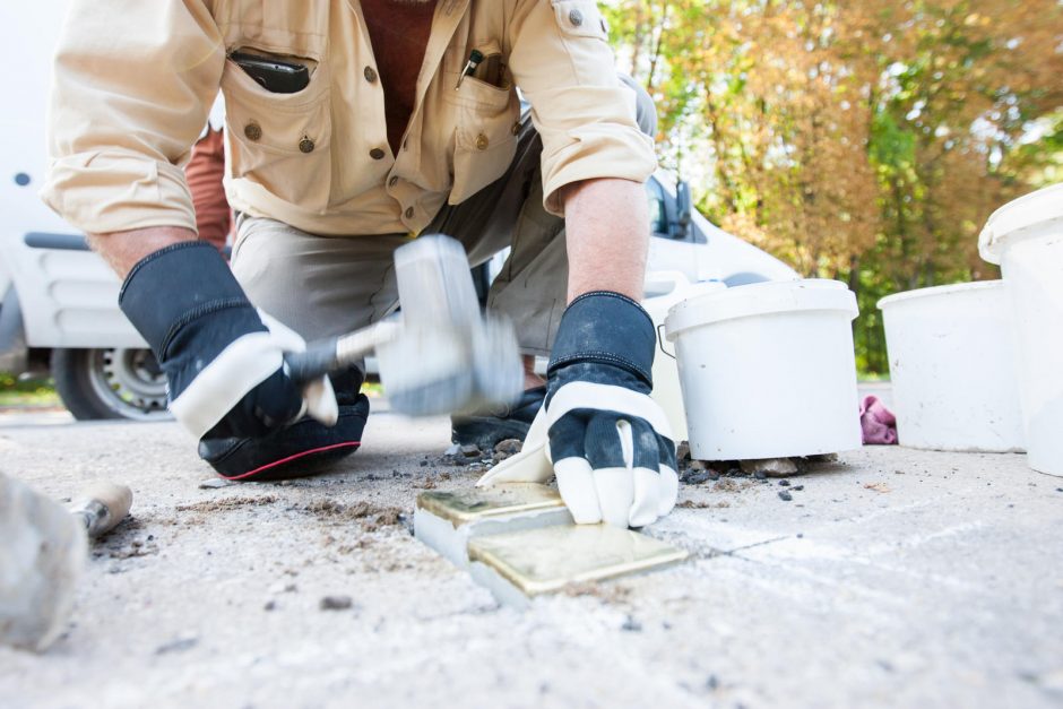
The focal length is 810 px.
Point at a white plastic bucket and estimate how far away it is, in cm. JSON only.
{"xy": [769, 370], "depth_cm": 74.0}
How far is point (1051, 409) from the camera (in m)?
0.667
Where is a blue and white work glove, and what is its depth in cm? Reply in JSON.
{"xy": [608, 415], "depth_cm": 61.5}
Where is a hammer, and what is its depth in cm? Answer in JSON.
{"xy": [428, 340], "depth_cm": 55.5}
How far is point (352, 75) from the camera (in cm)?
77.4
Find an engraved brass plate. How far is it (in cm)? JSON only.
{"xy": [570, 554], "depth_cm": 49.8}
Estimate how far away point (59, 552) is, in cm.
41.9
